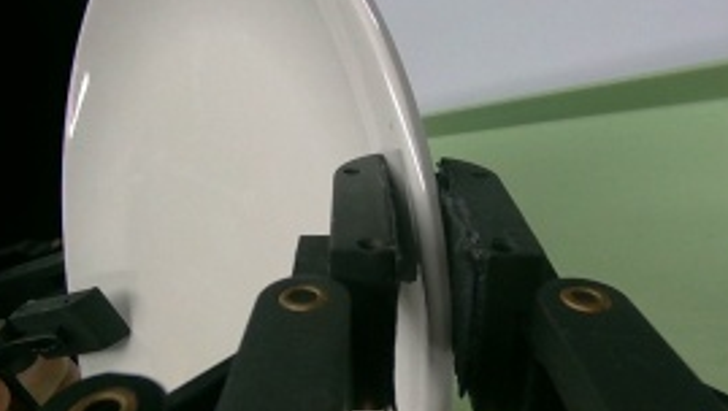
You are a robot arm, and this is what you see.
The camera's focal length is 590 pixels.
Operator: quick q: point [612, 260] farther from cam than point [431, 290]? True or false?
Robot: true
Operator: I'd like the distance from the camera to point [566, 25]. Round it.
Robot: 11 in, roughly.
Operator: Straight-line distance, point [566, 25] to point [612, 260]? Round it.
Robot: Best guess: 5 in.
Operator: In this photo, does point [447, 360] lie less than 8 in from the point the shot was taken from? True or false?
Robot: true
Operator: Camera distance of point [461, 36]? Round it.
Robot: 14 in or so.
